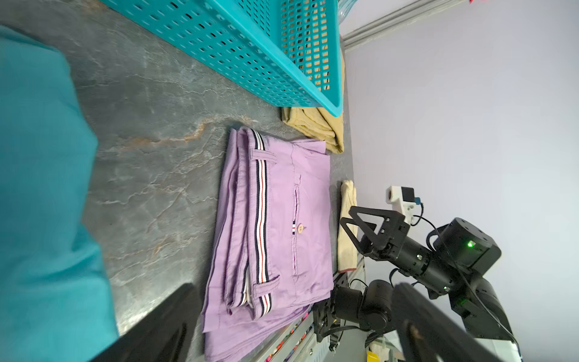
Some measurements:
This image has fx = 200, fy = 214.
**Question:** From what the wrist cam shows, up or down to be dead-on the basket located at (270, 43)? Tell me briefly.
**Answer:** Move up in the image.

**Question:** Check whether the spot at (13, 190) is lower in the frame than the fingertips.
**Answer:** No.

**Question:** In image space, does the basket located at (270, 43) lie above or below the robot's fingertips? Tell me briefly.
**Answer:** In the photo, the basket located at (270, 43) is above the robot's fingertips.

